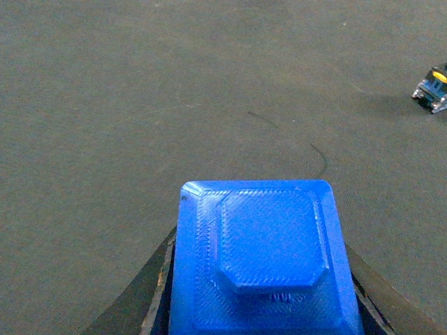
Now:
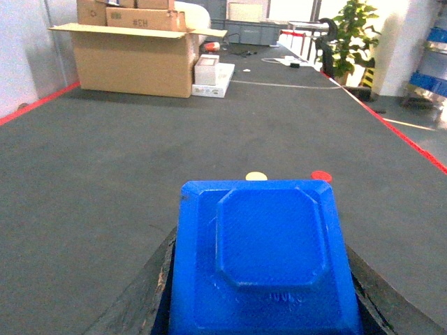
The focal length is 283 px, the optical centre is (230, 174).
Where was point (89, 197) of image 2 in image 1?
[144, 56]
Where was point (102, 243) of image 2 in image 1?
[168, 137]
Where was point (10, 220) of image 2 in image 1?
[27, 82]
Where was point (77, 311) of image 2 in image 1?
[131, 262]
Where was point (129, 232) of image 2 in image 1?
[213, 120]
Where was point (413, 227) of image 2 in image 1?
out of view
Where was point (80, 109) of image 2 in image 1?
out of view
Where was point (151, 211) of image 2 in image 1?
[248, 88]
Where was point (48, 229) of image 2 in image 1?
[82, 102]
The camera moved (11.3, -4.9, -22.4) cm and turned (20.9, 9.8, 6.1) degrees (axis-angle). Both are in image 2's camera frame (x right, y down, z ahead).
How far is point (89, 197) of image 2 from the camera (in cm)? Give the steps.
Match in image 1: (144, 56)
Lens distortion: small
With the camera's turn undone = (144, 56) rotated by (-20.9, -9.8, -6.1) degrees = (89, 173)
Parallax in y = 173 - 197 = -24 px
Pixels from centre = 173 - 174 = -1 px
Depth = (focal length * move down - pixels from centre * move ahead) / parallax = (283 * (-4.9) - (-1) * (-22.4)) / (-24) = (-1386.7 - 22.4) / (-24) = -1409.1 / (-24) = 58.7 cm
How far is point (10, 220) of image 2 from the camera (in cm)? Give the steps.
Match in image 1: (27, 82)
Lens distortion: small
With the camera's turn undone = (27, 82) rotated by (-20.9, -9.8, -6.1) degrees = (-51, 210)
Parallax in x = -51 - 10 = -61 px
Pixels from centre = -51 - 230 = -281 px
Depth = (focal length * move right - pixels from centre * move ahead) / parallax = (283 * 11.3 - (-281) * (-22.4)) / (-61) = (3197.9 - 6294.4) / (-61) = -3096.5 / (-61) = 50.8 cm
